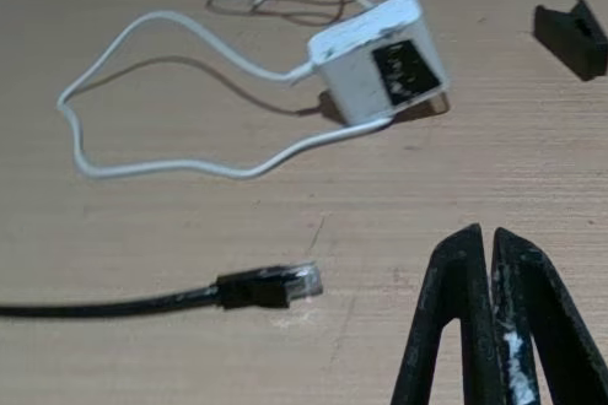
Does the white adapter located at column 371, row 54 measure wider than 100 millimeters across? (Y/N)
N

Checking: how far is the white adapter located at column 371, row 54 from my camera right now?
393 millimeters

